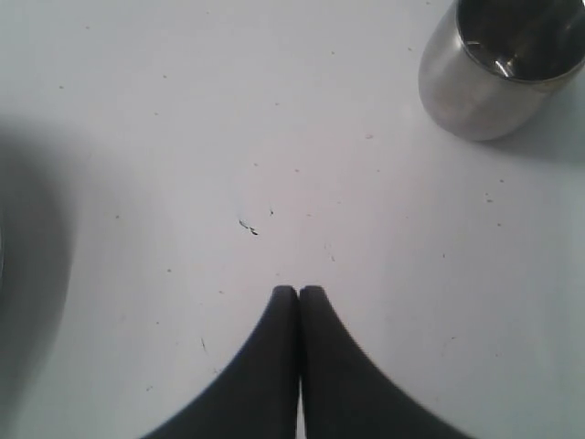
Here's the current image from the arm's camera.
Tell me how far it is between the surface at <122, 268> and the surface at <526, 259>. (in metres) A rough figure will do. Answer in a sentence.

Measured point to point, the surface at <122, 268> and the surface at <526, 259> are 0.23 m apart.

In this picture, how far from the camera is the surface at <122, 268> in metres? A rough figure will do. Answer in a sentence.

The depth of the surface at <122, 268> is 0.26 m.

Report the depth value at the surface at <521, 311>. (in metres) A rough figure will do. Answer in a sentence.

The surface at <521, 311> sits 0.25 m from the camera.

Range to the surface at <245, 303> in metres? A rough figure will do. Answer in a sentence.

The surface at <245, 303> lies at roughly 0.25 m from the camera.

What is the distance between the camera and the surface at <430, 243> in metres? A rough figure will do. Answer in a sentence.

Measured from the camera, the surface at <430, 243> is 0.26 m away.

